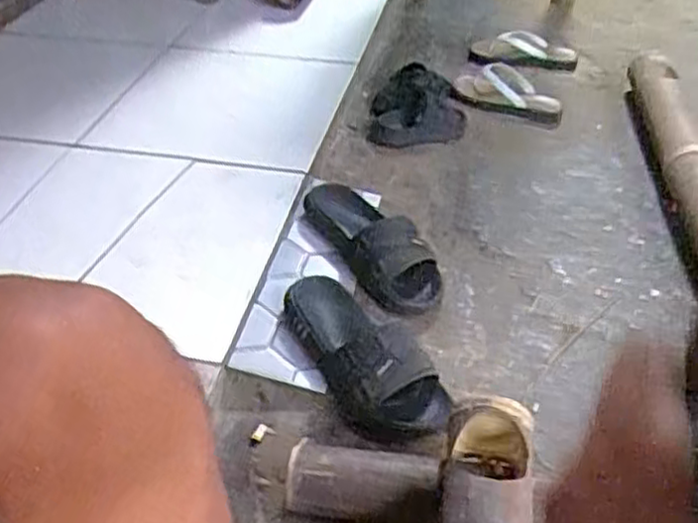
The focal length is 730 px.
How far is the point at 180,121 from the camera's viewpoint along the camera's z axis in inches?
63.64

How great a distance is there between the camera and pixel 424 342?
88.7 centimetres

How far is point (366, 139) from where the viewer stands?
130.1 centimetres

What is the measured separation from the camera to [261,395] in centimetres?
83.7

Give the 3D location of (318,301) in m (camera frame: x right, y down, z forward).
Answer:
(-0.038, 0.051, 0.917)

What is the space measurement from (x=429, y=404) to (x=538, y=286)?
1.022ft

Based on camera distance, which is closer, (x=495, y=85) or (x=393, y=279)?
(x=393, y=279)

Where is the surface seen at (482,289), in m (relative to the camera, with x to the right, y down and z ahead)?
(0.192, 0.041, 1.050)

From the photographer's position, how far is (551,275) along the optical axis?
3.380ft

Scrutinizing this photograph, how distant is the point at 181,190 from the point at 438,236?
40.2cm

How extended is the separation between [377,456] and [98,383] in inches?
18.68

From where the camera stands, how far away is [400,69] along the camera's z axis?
1552mm

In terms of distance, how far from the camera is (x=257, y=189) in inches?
42.41

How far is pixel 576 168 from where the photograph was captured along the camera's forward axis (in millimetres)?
1244

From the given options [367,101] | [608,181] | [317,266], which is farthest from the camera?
[367,101]

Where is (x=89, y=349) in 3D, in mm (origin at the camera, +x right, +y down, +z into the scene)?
(-103, 35, 288)

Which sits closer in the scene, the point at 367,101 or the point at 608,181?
the point at 608,181

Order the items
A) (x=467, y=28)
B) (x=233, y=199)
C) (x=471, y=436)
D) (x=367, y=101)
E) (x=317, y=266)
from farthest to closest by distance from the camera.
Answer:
1. (x=467, y=28)
2. (x=367, y=101)
3. (x=233, y=199)
4. (x=317, y=266)
5. (x=471, y=436)

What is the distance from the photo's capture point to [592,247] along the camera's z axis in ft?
3.666

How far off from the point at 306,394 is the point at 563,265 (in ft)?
1.552

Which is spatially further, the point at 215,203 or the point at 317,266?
the point at 215,203

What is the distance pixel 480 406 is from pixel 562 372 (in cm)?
24.5

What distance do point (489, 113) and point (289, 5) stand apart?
0.486 meters
